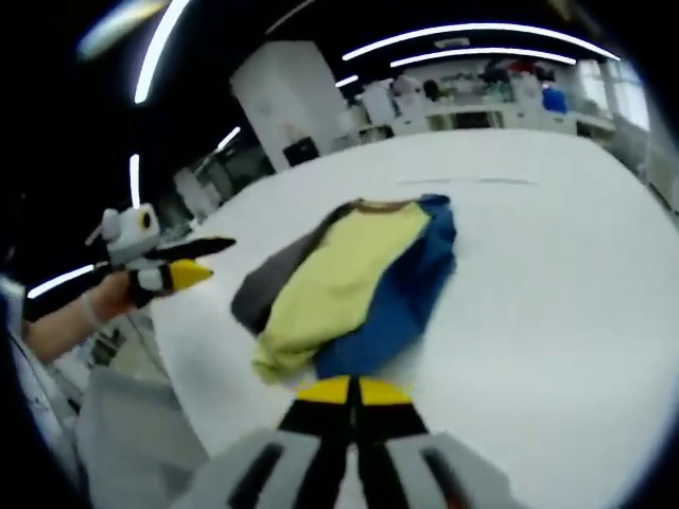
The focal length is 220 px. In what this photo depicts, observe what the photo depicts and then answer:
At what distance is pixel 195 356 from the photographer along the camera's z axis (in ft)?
0.94

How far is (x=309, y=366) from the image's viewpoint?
0.21 metres

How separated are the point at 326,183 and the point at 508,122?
78.50 inches

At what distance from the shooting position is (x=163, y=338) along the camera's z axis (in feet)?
1.25

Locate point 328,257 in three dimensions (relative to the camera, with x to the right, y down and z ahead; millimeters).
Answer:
(-29, -25, 308)

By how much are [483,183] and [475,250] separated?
206 mm

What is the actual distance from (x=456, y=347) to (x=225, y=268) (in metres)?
0.52

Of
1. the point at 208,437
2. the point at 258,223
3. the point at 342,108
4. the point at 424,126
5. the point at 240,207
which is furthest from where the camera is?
the point at 342,108

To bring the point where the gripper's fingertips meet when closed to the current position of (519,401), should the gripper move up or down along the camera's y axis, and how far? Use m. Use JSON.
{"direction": "down", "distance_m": 0.038}

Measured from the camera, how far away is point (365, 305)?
220mm

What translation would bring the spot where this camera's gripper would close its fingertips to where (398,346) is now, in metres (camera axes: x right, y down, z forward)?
(0.028, 0.002, 0.043)

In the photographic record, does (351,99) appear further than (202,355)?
Yes

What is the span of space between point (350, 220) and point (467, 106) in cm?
233.9

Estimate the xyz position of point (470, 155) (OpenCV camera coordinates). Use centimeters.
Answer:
(32.3, -32.0, 46.6)

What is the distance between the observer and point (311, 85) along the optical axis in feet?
6.87

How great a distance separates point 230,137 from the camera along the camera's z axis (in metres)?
4.02

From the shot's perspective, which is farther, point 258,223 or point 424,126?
point 424,126

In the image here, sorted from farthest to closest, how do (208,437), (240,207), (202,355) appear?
1. (240,207)
2. (202,355)
3. (208,437)

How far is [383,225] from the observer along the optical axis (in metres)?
0.34

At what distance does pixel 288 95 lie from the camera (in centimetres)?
197.9

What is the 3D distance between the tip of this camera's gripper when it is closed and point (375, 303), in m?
0.07

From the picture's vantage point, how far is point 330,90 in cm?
235.6

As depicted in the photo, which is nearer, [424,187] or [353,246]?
[353,246]

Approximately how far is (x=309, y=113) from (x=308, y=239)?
267.5 centimetres

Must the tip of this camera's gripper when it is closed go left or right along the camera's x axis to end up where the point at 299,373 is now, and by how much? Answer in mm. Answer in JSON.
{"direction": "left", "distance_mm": 61}

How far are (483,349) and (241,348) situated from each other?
0.918 feet

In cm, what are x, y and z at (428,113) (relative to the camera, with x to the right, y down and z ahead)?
(82.1, -168.2, 176.3)
